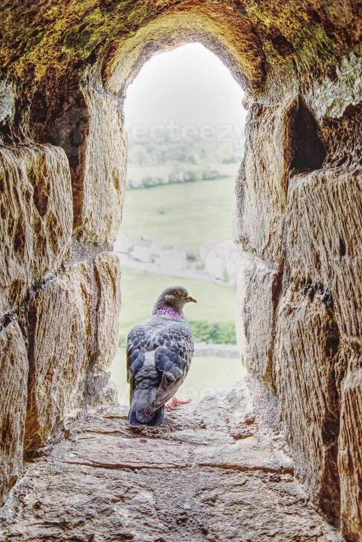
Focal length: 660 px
Exceeds 8.2 inches in width: the pigeon at (159, 358)?
(A) Yes (B) No
-> B
how far between the weathered stone block at (310, 393) and the pigeon at (159, 358)
(A) 2.3 inches (B) 16.3 inches (C) 8.5 inches (D) 4.4 inches
-> B
